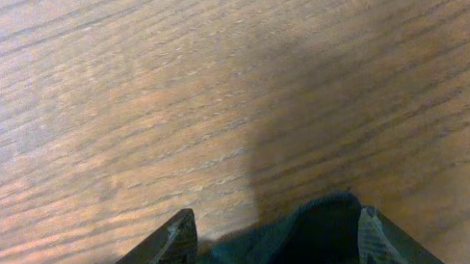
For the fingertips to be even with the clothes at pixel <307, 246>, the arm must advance 0.6 inches.
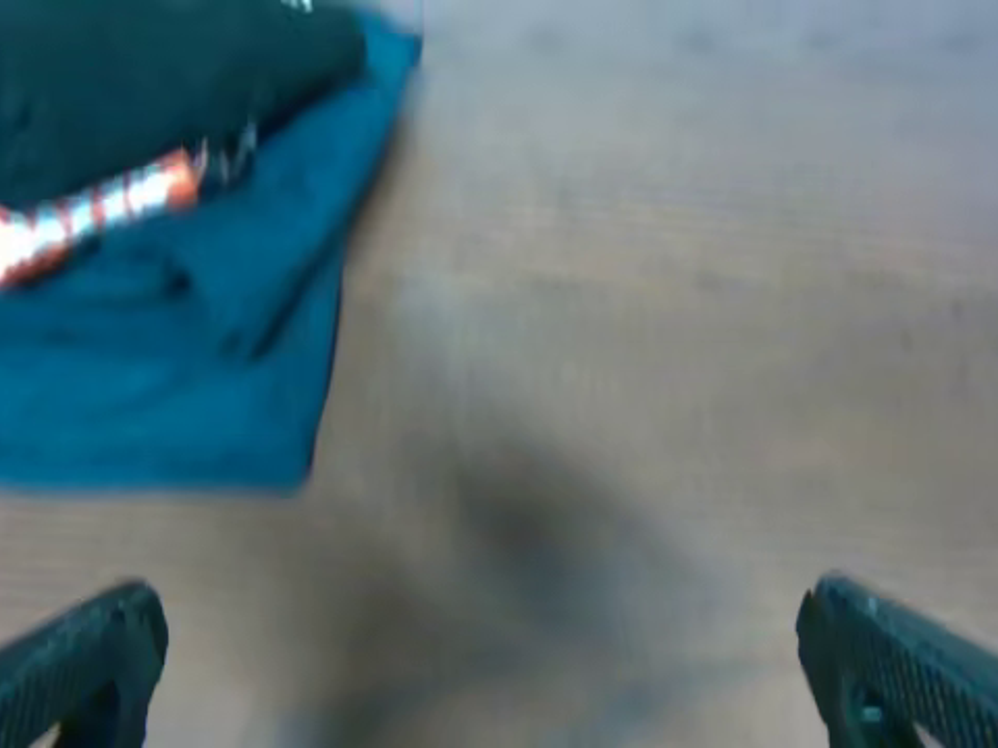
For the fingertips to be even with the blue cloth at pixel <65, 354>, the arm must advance 6.7 inches.
